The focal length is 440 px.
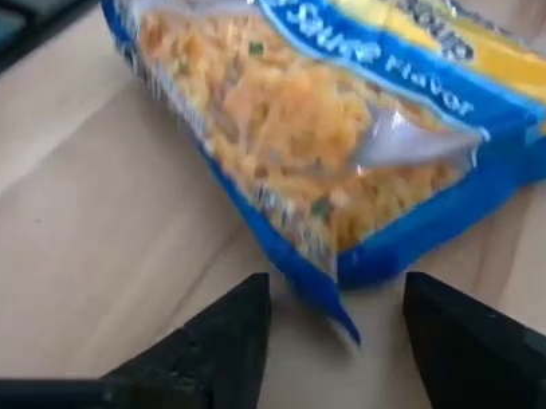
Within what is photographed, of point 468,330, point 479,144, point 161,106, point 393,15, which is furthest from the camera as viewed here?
point 161,106

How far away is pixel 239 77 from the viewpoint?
0.110 meters

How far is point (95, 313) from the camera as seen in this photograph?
0.104m

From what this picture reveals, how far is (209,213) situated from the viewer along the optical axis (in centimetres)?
11.9

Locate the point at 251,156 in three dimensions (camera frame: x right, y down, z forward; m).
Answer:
(-0.005, -0.011, 0.101)

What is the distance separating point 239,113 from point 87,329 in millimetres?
62

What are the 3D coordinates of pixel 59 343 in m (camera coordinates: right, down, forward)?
(-0.049, 0.032, 0.101)

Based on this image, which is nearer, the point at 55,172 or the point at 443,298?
the point at 443,298

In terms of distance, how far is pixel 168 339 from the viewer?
0.070m

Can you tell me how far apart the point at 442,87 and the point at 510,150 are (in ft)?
0.071

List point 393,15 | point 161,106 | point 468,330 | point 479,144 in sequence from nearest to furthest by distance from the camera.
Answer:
point 468,330 < point 479,144 < point 393,15 < point 161,106

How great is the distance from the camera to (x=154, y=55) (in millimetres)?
120

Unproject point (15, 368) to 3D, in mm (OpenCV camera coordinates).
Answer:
(-57, 37, 98)

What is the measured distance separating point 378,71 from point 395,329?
61mm

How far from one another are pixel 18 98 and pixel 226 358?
0.416 ft

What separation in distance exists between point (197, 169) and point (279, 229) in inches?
1.71

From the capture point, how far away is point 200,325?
2.95 inches

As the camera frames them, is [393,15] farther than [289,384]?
Yes

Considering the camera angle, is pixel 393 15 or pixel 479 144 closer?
pixel 479 144

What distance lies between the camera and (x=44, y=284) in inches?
4.29

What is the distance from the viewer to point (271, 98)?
10.4cm

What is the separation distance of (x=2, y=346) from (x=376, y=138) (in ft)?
0.319

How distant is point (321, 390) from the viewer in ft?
0.303
